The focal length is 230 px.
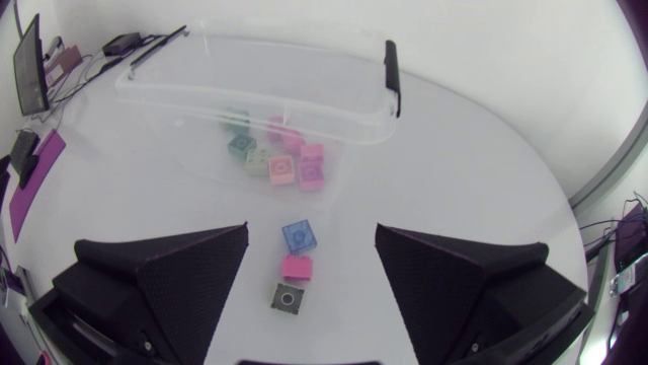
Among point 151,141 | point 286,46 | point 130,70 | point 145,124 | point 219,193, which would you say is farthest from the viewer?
point 145,124

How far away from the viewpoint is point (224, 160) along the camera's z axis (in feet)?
0.82

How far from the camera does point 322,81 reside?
30.6 centimetres

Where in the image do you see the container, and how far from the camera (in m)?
(264, 110), 0.146 m

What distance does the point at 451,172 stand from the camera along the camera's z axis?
0.34 metres

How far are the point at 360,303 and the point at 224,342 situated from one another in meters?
0.16

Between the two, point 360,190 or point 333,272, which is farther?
point 360,190

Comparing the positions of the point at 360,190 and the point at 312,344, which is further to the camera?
the point at 360,190

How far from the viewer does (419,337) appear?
0.06 metres

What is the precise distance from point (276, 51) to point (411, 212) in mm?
292

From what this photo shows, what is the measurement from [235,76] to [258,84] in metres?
0.04

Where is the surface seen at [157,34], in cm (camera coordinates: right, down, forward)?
(-66.6, -57.5, 67.8)

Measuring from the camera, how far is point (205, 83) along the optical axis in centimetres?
31.6

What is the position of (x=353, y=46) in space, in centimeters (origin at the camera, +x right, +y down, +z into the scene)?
(4.9, -15.7, 25.7)

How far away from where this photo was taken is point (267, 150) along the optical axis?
20.6 centimetres

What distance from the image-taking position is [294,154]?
200mm

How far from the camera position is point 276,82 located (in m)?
0.32

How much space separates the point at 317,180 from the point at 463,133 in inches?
14.38
